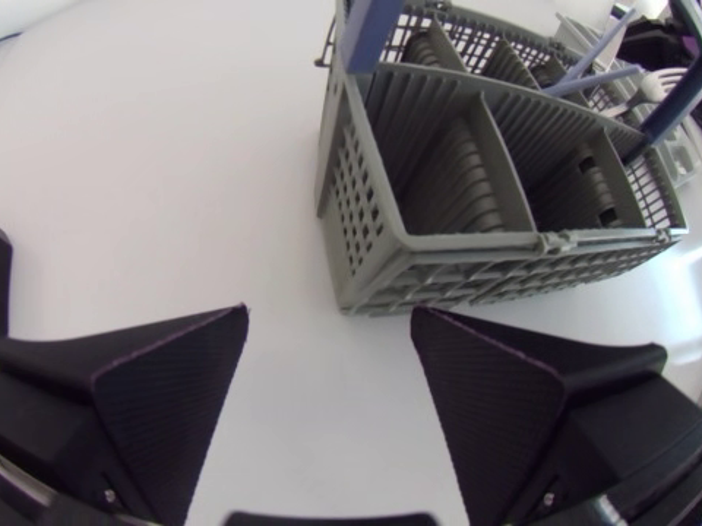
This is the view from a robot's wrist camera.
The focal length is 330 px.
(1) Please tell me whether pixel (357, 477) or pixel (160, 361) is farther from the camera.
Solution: Pixel (357, 477)
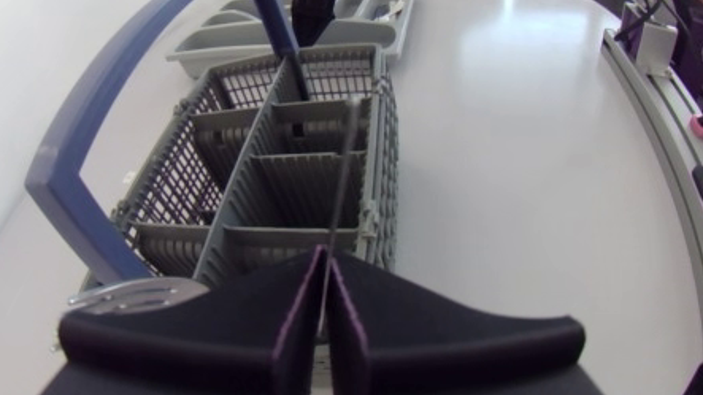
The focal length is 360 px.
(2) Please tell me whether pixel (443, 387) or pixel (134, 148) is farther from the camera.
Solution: Pixel (134, 148)
